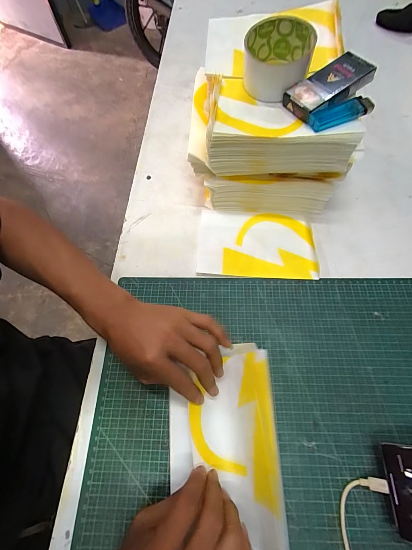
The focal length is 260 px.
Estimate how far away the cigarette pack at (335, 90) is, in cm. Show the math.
Edge pixels: (290, 112), (369, 62)
True size: about 11.4 cm
Size in the image = sqrt((369 - 290)^2 + (112 - 62)^2) = 93 px
Depth = focal length * true size / size in the image = 260 * 11.4 / 93 = 31.9 cm
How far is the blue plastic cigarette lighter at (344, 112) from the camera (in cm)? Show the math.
Edge pixels: (307, 124), (372, 102)
True size: about 8.2 cm
Size in the image = sqrt((372 - 307)^2 + (124 - 102)^2) = 69 px
Depth = focal length * true size / size in the image = 260 * 8.2 / 69 = 30.9 cm
